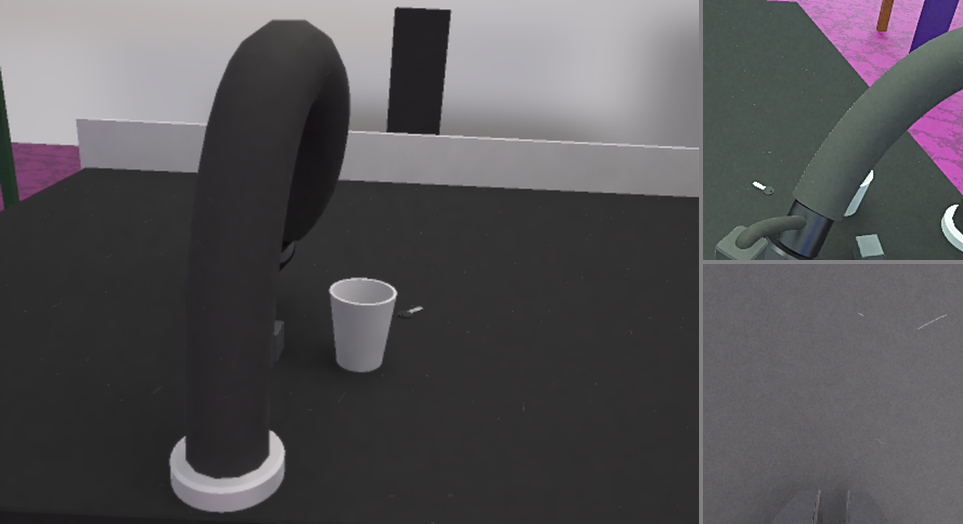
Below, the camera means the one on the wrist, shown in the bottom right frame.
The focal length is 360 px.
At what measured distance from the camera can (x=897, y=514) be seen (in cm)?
16.1

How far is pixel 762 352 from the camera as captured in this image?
7.35 inches

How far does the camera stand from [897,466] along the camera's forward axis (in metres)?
0.17

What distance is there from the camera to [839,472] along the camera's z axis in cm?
16.8

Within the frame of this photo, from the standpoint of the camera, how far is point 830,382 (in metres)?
0.18

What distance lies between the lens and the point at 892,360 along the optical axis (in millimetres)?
183

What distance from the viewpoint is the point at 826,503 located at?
0.16 m

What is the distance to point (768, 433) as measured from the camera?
0.573 ft

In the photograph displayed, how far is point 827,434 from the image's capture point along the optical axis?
17.3 centimetres
